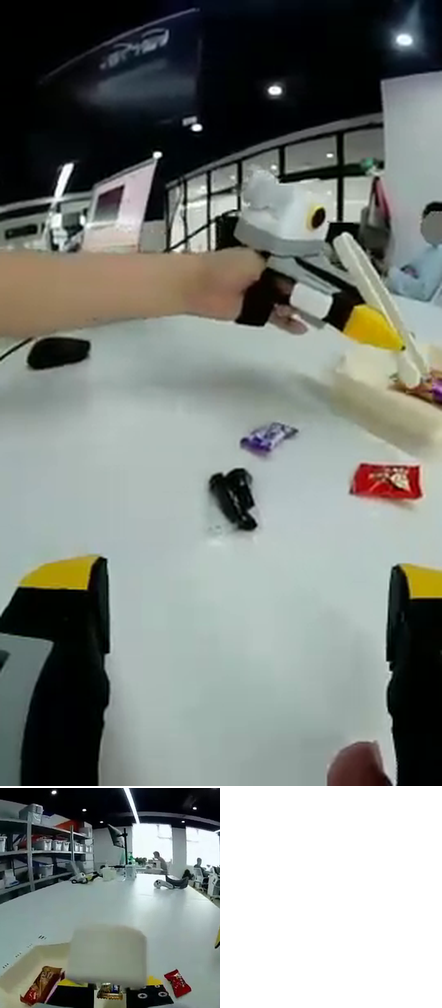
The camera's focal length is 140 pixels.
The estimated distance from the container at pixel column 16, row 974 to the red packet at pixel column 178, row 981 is 25 centimeters.
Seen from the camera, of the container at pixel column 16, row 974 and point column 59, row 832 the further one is point column 59, row 832.
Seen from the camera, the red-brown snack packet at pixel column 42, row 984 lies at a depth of 14 centimeters.
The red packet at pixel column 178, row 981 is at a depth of 15 centimeters.
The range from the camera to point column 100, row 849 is 524 centimeters.
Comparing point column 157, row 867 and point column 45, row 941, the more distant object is point column 157, row 867.
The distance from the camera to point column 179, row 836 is 470 centimeters.
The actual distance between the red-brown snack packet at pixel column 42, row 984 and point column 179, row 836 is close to 605 centimeters.
